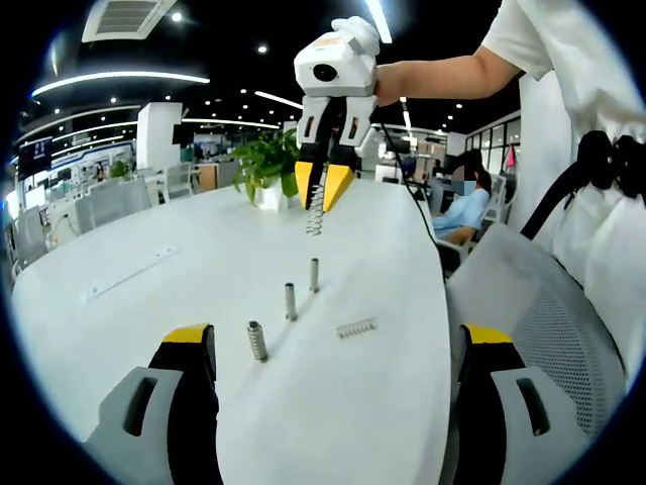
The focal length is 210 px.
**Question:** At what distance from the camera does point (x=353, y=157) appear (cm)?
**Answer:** Roughly 19.6 centimeters

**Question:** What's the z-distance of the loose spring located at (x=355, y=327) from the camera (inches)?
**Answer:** Roughly 10.7 inches

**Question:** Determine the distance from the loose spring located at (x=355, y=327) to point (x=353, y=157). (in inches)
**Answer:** Roughly 8.4 inches

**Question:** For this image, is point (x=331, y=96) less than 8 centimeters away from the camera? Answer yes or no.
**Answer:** No

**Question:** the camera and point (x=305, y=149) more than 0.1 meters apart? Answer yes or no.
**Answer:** Yes

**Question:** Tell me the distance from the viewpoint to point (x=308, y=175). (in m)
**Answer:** Roughly 0.209 meters

